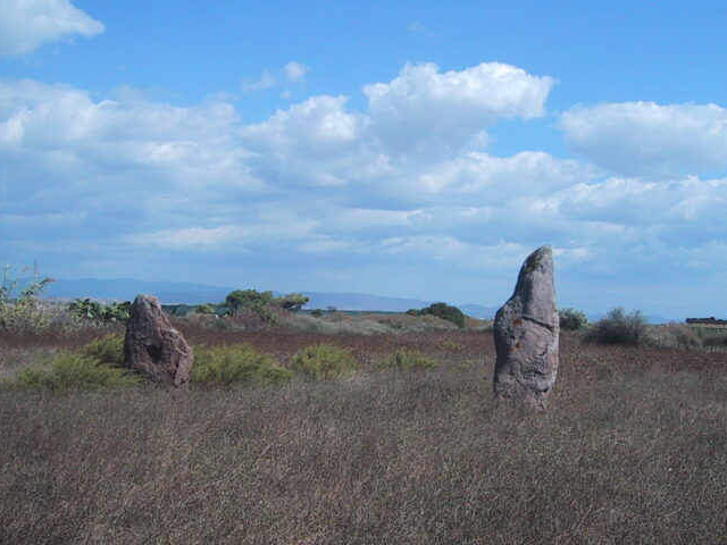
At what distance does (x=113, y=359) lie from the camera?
1055 centimetres

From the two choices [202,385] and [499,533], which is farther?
[202,385]

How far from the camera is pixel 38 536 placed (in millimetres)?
3711

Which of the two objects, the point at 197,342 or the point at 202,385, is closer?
the point at 202,385

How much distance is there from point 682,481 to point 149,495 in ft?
13.3

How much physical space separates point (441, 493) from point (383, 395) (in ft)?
12.5

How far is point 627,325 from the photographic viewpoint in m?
23.0

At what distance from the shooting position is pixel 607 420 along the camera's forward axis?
7.99 m

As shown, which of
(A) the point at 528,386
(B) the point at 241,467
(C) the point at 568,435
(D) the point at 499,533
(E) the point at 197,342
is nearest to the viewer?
(D) the point at 499,533

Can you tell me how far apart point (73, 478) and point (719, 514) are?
4283 mm

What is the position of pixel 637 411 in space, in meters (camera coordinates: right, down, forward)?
(3.35, 1.70, 8.45)

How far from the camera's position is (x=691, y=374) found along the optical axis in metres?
12.6

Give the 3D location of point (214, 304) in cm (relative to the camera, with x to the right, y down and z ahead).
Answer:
(-810, 176, 3778)

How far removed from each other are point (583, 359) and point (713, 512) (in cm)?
1064

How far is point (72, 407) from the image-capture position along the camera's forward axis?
704cm

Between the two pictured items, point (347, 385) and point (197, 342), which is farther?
point (197, 342)

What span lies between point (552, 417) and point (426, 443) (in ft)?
7.70

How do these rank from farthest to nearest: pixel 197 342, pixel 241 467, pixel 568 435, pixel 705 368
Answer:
pixel 197 342 → pixel 705 368 → pixel 568 435 → pixel 241 467

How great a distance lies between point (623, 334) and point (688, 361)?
7954 millimetres

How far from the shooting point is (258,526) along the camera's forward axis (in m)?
4.00

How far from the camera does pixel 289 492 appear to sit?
4764 mm

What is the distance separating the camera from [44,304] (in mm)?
19887

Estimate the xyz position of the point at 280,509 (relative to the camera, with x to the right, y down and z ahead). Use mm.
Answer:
(-513, 1458, 4279)
